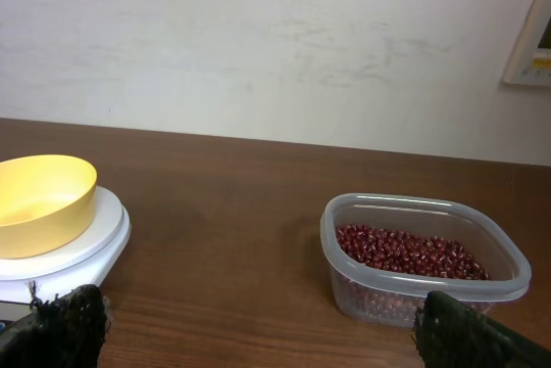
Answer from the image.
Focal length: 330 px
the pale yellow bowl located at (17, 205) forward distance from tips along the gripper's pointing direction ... 8.6 in
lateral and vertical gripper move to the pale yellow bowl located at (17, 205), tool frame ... 9.9 in to the left, 3.4 in down
